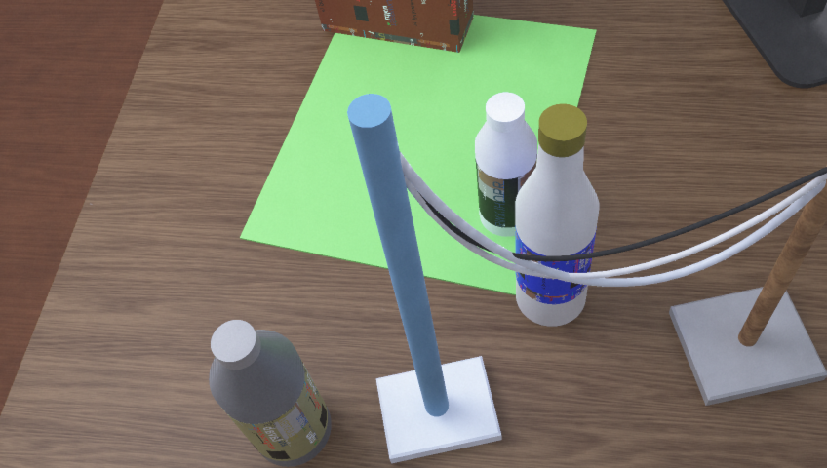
**Looking at this photo, what's the depth of the bottle at pixel (268,393) in m? A rough figure will do. Answer in JSON.**
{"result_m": 0.56}

**So how far away from us is point (76,45) in this picture in m? A rough figure will do. Answer in JSON.**
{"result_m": 1.98}

**Now find how far point (76,45) is from the bottle at pixel (268,393). In m, please. A rough figure will do. Answer in JSON.**
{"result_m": 1.69}

**what's the real distance point (247,73) to point (505,321)
In m, please. A rough figure will do. Answer in JSON.**
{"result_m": 0.41}

**Next: point (728,354) or point (247,73), which is closer to the camera? Answer in JSON.**
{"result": "point (728,354)"}

**Point (170,128) further away than point (117,360)? Answer in JSON.**
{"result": true}

**If I'm looking through this camera, how far away is point (505,321) in m? A rough figure will do. Answer in JSON.**
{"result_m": 0.71}

**How far is point (728,354) located from point (338,90) in m? A rough figure will do. Answer in JSON.**
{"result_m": 0.46}

